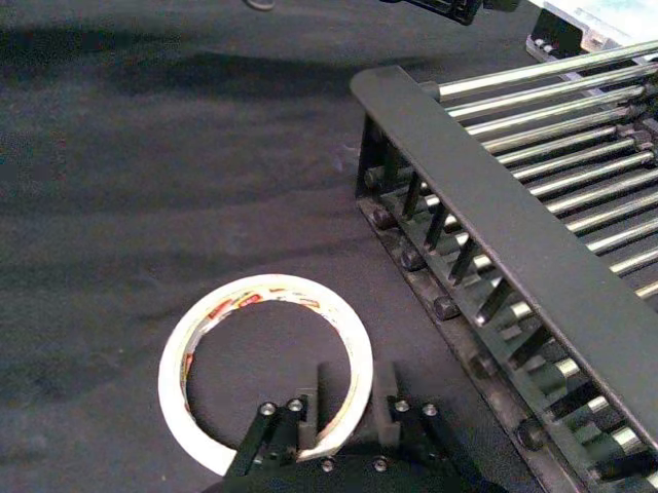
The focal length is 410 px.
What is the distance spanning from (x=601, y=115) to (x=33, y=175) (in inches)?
15.30

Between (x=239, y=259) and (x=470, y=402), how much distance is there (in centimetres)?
13.4

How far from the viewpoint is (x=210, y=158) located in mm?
268

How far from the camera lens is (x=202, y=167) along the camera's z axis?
262 millimetres

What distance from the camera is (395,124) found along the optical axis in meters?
0.16

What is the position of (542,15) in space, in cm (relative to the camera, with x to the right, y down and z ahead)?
(19.8, -22.3, 37.7)

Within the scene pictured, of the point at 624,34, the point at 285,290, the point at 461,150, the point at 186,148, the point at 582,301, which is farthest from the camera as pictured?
the point at 624,34

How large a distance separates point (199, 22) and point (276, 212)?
27.5 centimetres

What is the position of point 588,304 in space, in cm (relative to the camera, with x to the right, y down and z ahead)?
(7.1, 1.4, 11.1)

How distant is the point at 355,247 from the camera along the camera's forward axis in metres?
0.23

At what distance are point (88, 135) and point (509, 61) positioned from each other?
36.5 centimetres

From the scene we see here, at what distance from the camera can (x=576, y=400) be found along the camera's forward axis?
136mm

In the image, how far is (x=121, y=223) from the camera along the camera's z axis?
230mm

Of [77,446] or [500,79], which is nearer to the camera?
[77,446]

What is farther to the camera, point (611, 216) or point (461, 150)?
point (611, 216)

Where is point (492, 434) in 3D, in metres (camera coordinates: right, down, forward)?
(0.068, 0.077, 0.169)

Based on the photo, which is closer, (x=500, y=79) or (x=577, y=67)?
(x=500, y=79)

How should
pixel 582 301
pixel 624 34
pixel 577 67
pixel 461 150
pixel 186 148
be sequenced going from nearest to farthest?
pixel 582 301
pixel 461 150
pixel 577 67
pixel 186 148
pixel 624 34

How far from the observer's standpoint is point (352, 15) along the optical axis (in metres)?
0.42

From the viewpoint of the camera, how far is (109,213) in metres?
0.23

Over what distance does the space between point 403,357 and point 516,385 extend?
0.162ft

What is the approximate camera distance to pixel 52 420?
16.4cm

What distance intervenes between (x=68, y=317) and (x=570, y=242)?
0.21 metres
